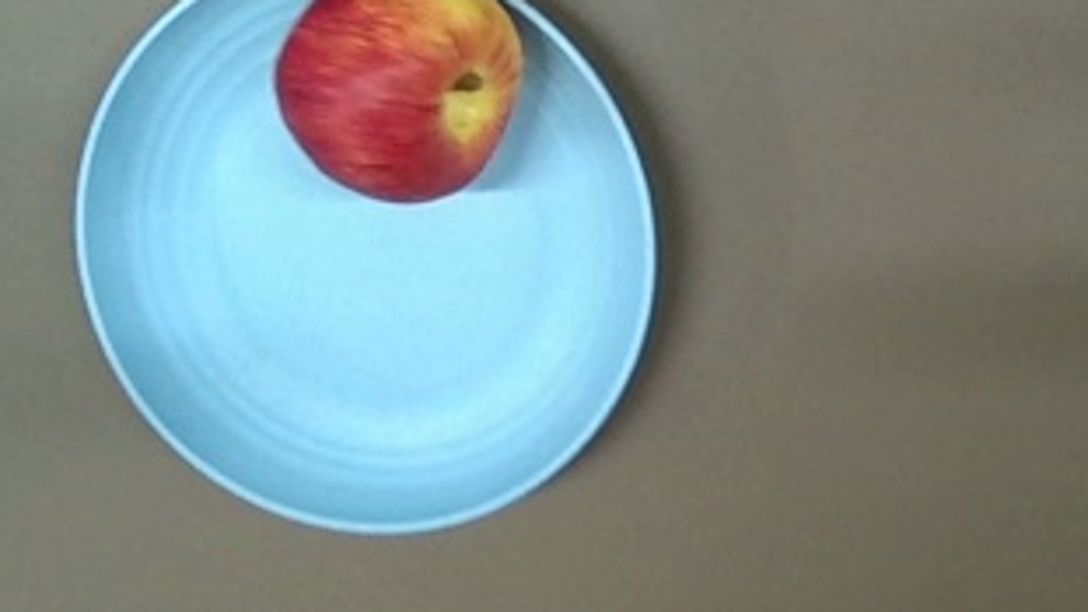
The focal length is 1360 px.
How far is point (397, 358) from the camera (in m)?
0.475
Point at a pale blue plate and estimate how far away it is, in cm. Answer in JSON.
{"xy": [365, 365], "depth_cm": 47.6}
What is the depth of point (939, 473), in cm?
46.6
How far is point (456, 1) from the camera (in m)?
0.399
